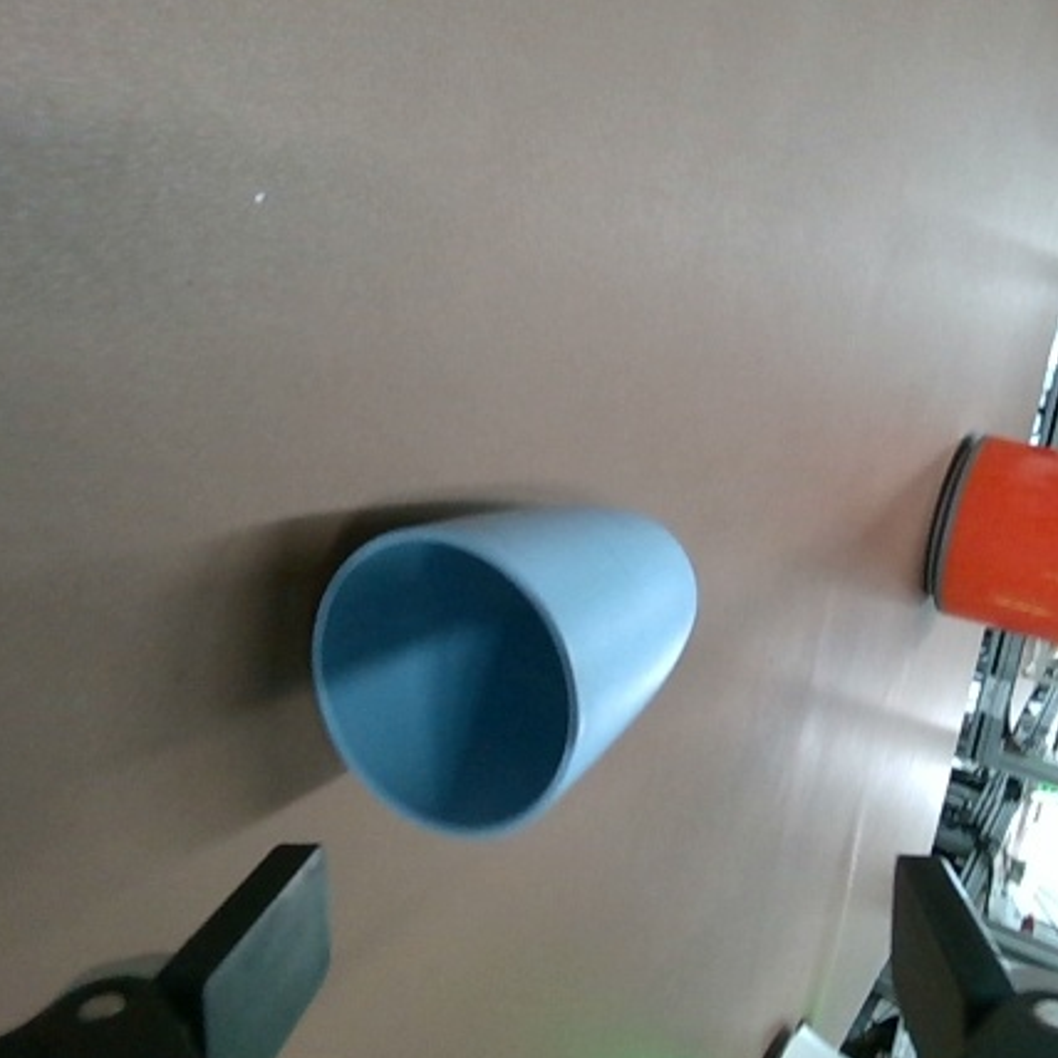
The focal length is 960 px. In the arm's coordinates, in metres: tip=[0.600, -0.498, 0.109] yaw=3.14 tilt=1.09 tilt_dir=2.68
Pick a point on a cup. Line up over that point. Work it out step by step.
Cup: at (504, 662)
Spot straight below the gripper: (192, 711)
Offset right in the picture ~ 0.083 m
Offset up in the picture ~ -0.033 m (measured parallel to the ground, though from here the point appears above the landing spot)
Picture right, in the arm's axes = (cos(yaw), sin(yaw)) = (cos(3.14), sin(3.14)) = (-1.000, 0.002)
Picture up, in the arm's axes = (-sin(yaw), cos(yaw)) = (-0.002, -1.000)
Move = offset right * picture right + offset up * picture up = 0.083 * (-1.000, 0.002) + (-0.033) * (-0.002, -1.000) = (-0.083, 0.033) m
New position = tip + move = (0.600, -0.498) + (-0.083, 0.033) = (0.517, -0.465) m
Distance to move = sqrt((-0.083)**2 + 0.033**2) = 0.089 m
Lined up before moving (within 0.02 m)? 0.089 >= 0.02, so no
